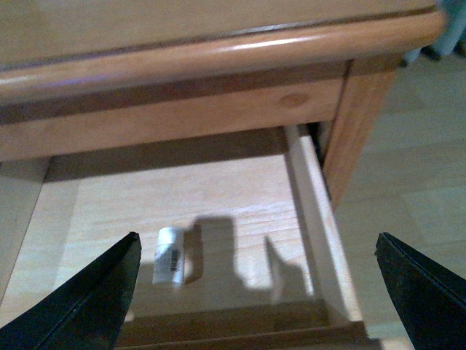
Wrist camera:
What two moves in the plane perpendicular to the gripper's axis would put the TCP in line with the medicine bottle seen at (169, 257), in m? 0.074 m left and 0.148 m down
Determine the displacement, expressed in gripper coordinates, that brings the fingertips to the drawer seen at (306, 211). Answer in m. 0.072 m right, 0.123 m down and 0.184 m forward
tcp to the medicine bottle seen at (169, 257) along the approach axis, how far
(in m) 0.140 m
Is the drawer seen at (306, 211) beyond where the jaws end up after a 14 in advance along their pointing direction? no
